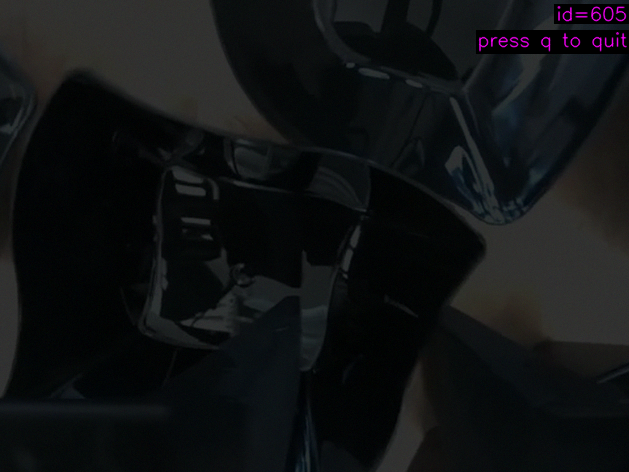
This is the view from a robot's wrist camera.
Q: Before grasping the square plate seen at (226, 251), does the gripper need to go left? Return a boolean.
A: true
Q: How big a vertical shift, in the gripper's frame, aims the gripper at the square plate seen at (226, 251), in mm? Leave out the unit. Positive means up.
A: +18
